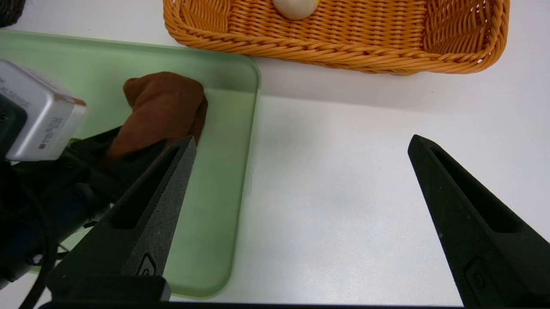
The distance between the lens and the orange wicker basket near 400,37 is 31.3 cm.
